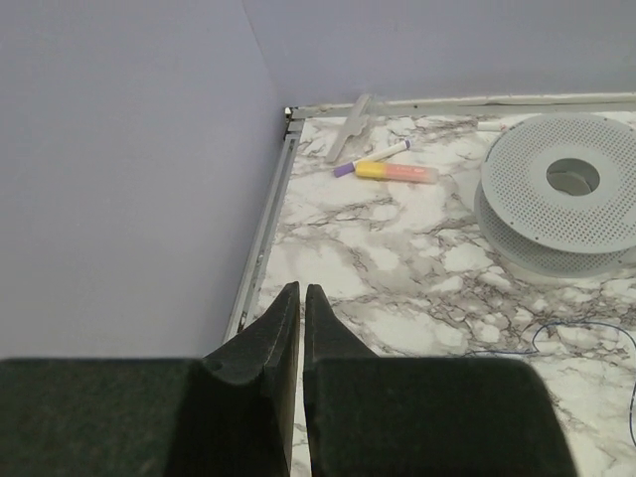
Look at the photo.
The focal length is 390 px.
depth at pixel (88, 23) - 12 inches
viewer distance to pixel (545, 331) - 17 inches
extra camera distance pixel (127, 24) compared to pixel (11, 138) - 4 inches
